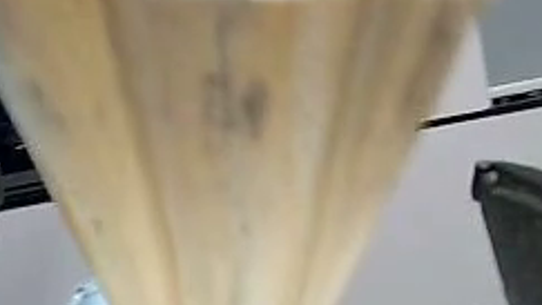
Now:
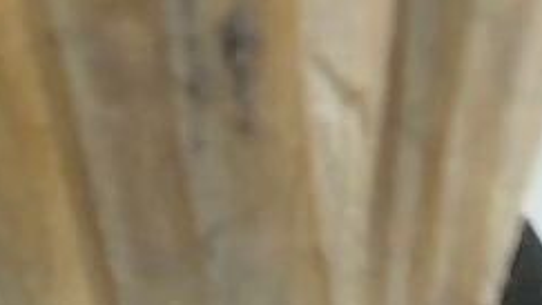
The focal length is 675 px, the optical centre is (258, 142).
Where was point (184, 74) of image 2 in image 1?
moved
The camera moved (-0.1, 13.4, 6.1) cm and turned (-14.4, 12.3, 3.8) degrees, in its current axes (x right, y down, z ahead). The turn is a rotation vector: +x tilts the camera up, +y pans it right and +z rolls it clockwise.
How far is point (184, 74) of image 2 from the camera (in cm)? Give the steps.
In image 1: it moved, so can't triangulate
Estimated depth ≈ 5.2 cm
